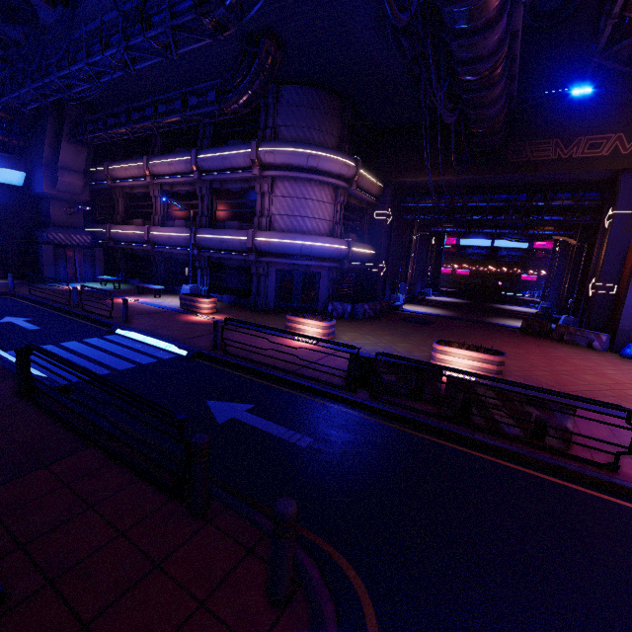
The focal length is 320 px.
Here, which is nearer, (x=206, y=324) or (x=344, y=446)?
(x=344, y=446)

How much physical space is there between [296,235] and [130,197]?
54.5ft

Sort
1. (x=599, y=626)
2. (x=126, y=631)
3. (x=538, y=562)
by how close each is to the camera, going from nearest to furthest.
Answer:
1. (x=126, y=631)
2. (x=599, y=626)
3. (x=538, y=562)

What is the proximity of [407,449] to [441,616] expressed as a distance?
3.07 meters

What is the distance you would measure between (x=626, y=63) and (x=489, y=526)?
23.7 metres

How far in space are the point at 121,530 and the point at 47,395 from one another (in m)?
3.95

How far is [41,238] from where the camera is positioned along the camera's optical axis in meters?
23.7

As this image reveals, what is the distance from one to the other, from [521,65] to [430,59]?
14001 mm

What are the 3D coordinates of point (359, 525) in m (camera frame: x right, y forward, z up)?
(0.61, 4.42, -2.94)

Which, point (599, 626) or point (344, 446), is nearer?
point (599, 626)

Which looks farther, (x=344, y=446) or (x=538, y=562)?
(x=344, y=446)

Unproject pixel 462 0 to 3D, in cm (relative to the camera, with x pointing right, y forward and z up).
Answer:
(389, 838, 836)

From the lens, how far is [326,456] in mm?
5906

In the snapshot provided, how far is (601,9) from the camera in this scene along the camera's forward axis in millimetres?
16375

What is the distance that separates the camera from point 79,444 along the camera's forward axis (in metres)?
5.35

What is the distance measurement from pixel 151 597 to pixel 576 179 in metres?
25.6

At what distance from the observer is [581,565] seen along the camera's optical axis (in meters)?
4.10

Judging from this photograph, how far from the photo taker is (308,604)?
319 centimetres

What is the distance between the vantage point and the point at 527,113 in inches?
717

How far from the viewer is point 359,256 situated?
21.3m

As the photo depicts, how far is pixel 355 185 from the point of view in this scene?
1903 cm

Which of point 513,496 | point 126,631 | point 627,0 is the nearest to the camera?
point 126,631

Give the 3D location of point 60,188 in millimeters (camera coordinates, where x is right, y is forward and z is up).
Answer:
(-18820, 23297, 9428)
